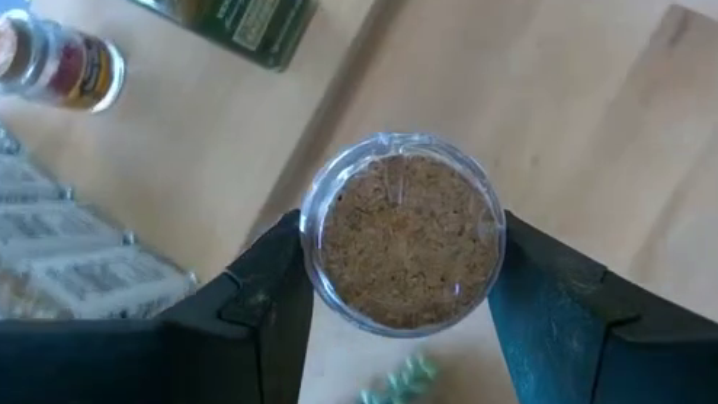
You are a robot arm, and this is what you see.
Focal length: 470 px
Operator: Depth to the cork-topped spice jar seen at column 403, row 220, please. Roughly is fine.
Robot: 8cm
Operator: is the cork-topped spice jar seen at column 403, row 220 thinner than 2cm across
True or false?
Robot: false
